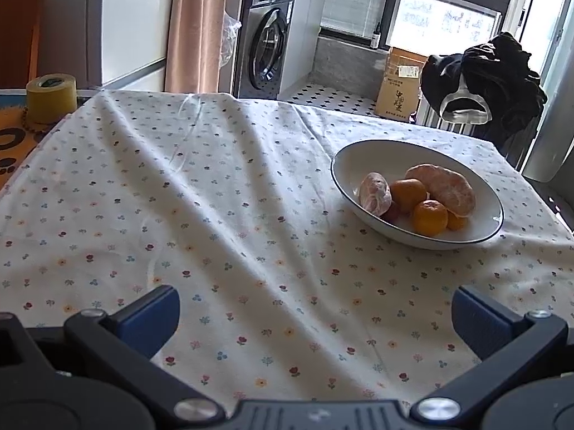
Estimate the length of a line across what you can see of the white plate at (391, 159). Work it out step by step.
Real size: about 20.7 cm
Edge pixels: (331, 164), (500, 227)
Apparent size = sqrt((500 - 331)^2 + (227 - 164)^2) = 180 px
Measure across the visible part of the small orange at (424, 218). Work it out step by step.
Real size: about 4.0 cm
Edge pixels: (411, 218), (447, 218)
Apparent size = 447 - 411 = 36 px
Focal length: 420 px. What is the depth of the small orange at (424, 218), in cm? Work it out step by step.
Distance from the camera = focal length * real size / apparent size = 420 * 4.0 / 36 = 46.7 cm
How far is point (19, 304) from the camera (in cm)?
26.6
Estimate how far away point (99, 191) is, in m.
0.406
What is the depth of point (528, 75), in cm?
130.1
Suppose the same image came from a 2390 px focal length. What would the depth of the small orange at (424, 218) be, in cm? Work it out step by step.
Distance from the camera = focal length * real size / apparent size = 2390 * 4.0 / 36 = 265.6 cm
